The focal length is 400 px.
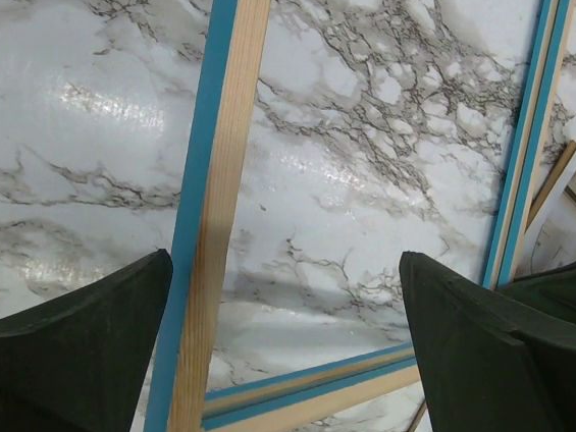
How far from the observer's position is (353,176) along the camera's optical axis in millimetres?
319

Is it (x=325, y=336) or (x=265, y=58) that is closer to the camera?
(x=265, y=58)

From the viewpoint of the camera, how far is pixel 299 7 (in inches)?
11.18

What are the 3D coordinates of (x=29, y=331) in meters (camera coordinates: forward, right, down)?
(0.079, -0.050, 0.022)

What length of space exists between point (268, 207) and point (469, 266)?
20.8cm

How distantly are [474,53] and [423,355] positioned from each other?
31.3 cm

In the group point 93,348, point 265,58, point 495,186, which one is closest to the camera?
point 93,348

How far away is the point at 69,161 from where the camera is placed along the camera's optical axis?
0.25 metres

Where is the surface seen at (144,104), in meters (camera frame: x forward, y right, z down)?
(0.260, -0.093, -0.072)

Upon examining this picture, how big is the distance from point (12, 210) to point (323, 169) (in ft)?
0.68

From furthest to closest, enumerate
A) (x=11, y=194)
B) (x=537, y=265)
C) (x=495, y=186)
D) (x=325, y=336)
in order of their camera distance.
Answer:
(x=537, y=265)
(x=495, y=186)
(x=325, y=336)
(x=11, y=194)

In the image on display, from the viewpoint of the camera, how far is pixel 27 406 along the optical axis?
7.3cm

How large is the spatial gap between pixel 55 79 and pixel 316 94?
17.0cm

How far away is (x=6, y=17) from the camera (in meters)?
0.23

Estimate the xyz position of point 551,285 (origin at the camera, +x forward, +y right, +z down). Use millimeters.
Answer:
(345, 236, 63)

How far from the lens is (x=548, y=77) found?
14.19 inches

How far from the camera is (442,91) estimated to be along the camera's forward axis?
0.34 meters

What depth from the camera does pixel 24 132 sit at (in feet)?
0.79

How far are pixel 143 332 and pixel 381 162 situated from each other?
0.817ft

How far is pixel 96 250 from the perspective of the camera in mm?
264

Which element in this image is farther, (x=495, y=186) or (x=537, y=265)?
(x=537, y=265)

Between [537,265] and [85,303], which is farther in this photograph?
[537,265]

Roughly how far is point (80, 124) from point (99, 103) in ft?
0.06
